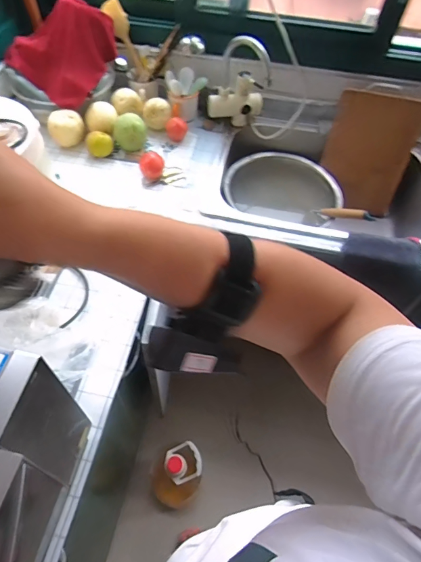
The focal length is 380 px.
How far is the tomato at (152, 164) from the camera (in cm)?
97.4
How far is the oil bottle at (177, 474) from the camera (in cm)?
109.4
